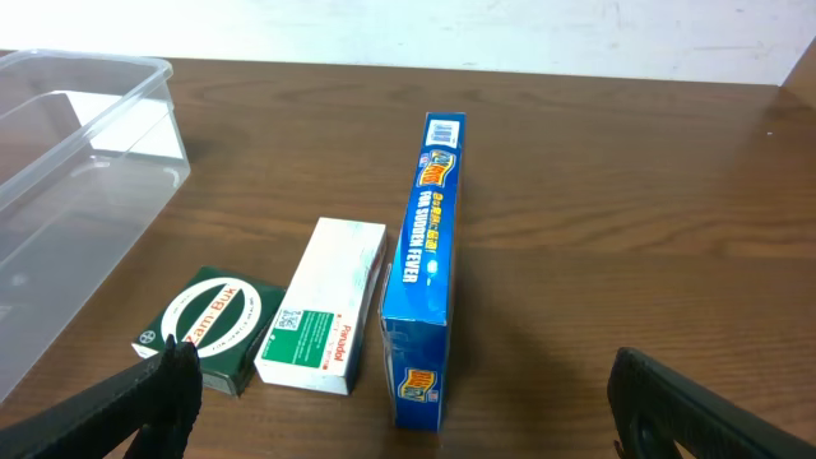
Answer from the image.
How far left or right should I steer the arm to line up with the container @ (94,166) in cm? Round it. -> 20 left
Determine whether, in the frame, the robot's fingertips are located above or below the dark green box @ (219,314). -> Below
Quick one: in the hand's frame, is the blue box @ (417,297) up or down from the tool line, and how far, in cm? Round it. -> 2 down
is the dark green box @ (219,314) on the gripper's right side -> No
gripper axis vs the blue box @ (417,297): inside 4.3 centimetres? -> Yes
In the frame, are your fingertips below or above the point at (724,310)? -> Below
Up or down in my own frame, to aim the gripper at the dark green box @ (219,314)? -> down
